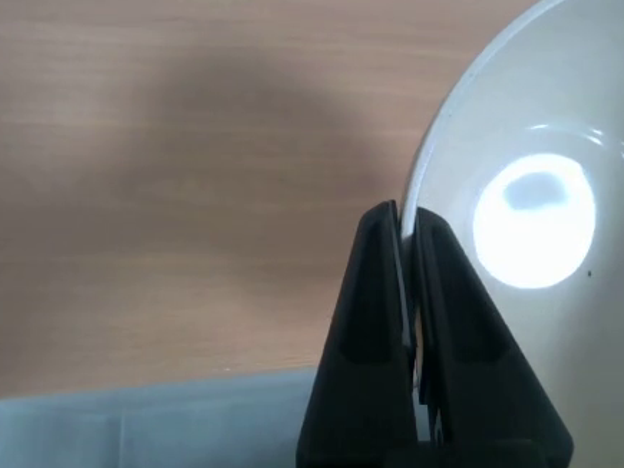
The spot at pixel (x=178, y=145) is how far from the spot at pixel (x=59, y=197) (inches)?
around 2.8 inches

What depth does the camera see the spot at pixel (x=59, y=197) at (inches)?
around 11.2 inches

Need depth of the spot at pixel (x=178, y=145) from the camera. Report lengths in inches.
around 12.0 inches

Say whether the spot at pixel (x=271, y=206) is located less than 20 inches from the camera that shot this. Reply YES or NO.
YES

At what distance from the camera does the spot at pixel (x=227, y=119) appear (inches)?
around 12.4 inches

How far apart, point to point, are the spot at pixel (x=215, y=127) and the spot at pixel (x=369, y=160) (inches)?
around 4.0 inches

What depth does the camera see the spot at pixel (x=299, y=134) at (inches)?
around 12.6 inches

